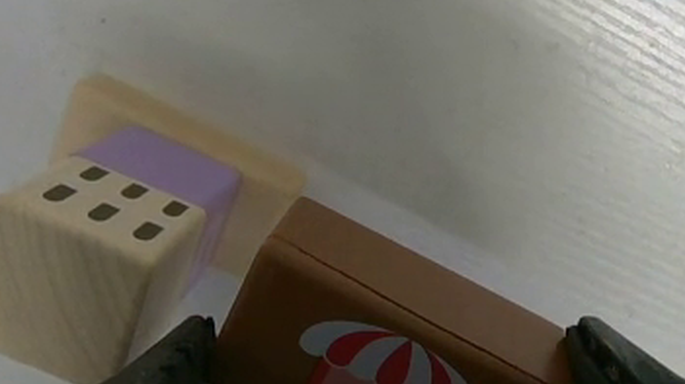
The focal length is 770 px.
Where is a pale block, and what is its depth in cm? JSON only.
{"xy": [86, 248], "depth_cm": 12.9}
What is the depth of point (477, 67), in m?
0.18
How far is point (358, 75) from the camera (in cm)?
18.7
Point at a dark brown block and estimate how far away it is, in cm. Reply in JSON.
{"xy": [356, 340], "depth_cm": 12.9}
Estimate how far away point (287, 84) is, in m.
0.19
